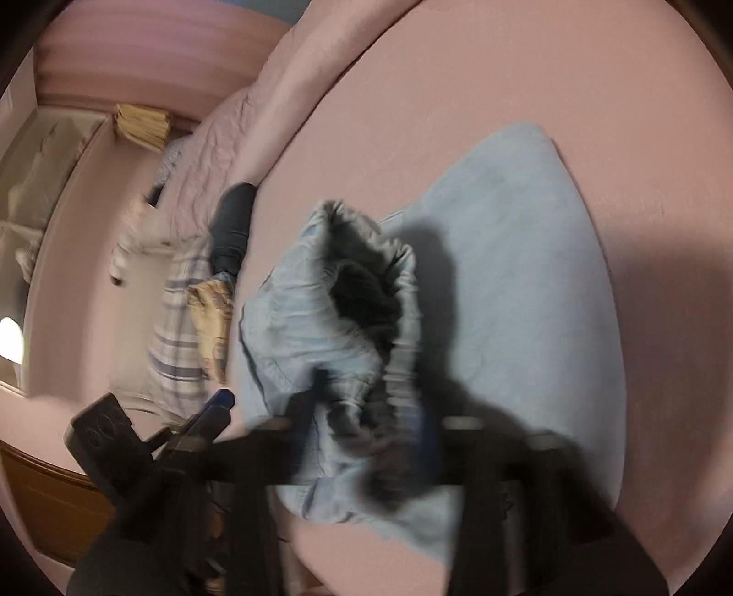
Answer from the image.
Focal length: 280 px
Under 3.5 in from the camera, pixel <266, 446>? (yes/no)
Yes.
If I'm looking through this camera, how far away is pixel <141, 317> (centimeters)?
94.0
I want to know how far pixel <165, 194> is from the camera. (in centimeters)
86.0
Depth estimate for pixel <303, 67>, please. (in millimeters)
347
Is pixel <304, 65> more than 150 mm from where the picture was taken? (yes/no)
Yes.
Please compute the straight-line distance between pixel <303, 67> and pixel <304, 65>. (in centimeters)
0.5
